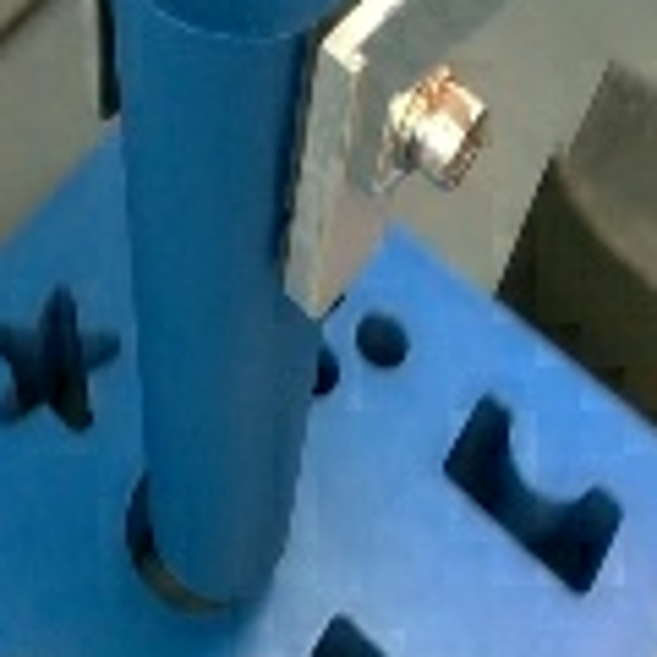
<question>What's the camera depth reading for the surface at (511, 128)?</question>
<answer>Approx. 441 millimeters</answer>
<question>I'm trying to tell which is farther from the camera, the surface at (577, 320) or the surface at (451, 413).</question>
<answer>The surface at (577, 320)</answer>
<question>When you look at this picture and think about how far things are from the camera, which would you say is nearer, the surface at (205, 19) or the surface at (539, 435)?</question>
<answer>The surface at (205, 19)</answer>
<question>is the surface at (402, 156) further away than 200 millimeters from cam
Write 1 for yes and 0 for no.</question>
<answer>0</answer>
<question>distance from camera to the surface at (254, 35)?</question>
<answer>Approx. 113 millimeters</answer>
